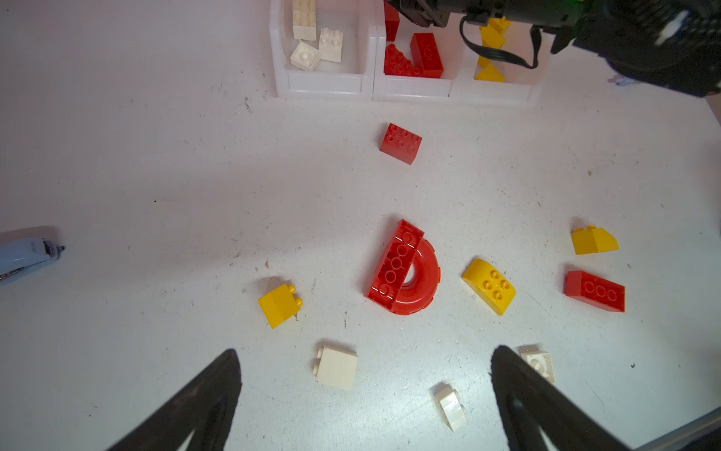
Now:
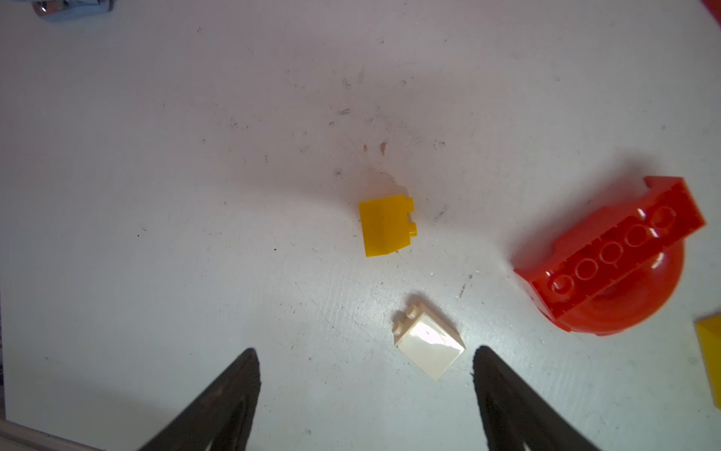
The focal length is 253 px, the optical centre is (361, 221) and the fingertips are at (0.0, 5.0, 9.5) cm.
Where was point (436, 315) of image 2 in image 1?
[335, 347]
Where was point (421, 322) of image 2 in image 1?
[324, 355]
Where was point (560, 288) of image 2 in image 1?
[385, 292]
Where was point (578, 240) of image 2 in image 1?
[379, 264]
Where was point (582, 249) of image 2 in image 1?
[382, 268]
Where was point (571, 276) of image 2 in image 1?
[386, 283]
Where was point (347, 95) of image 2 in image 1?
[236, 245]
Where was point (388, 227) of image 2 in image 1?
[281, 306]
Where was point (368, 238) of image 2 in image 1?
[270, 317]
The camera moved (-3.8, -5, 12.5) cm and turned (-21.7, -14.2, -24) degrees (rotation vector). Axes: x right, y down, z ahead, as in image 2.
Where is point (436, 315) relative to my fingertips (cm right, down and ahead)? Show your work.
In image 1: (335, 347)
Lens distortion: small
With the camera's turn undone = (335, 347) rotated by (21.7, 14.2, 24) degrees = (371, 237)
Disparity in y = 237 - 315 = -78 px
Pixels from centre = 237 - 221 = 16 px
Depth = (focal length * move down - pixels from centre * move ahead) / disparity = (253 * (-5) - 16 * 12.5) / (-78) = (-1265 - 200) / (-78) = -1465 / (-78) = 18.8 cm
Right of the camera ~ 5.5 cm
Down from the camera ~ 6.5 cm
From the fingertips = (right, down, depth) - fingertips = (5.5, 6.5, 18.8) - (0.0, 5.0, 9.5) = (5.5, 1.5, 9.3) cm
If I closed now, would that point be between the fingertips? no
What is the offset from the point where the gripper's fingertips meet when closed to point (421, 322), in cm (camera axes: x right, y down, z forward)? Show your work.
In image 1: (324, 355)
Lens distortion: small
With the camera's turn undone = (324, 355) rotated by (21.7, 14.2, 24) degrees = (360, 239)
Disparity in y = 239 - 322 = -83 px
Pixels from centre = 239 - 221 = 18 px
Depth = (focal length * move down - pixels from centre * move ahead) / disparity = (253 * (-5) - 18 * 12.5) / (-83) = (-1265 - 225) / (-83) = -1490 / (-83) = 18.0 cm
Right of the camera ~ 4.2 cm
Down from the camera ~ 6.8 cm
From the fingertips = (right, down, depth) - fingertips = (4.2, 6.8, 18.0) - (0.0, 5.0, 9.5) = (4.2, 1.8, 8.5) cm
If I closed now, would that point be between the fingertips? no
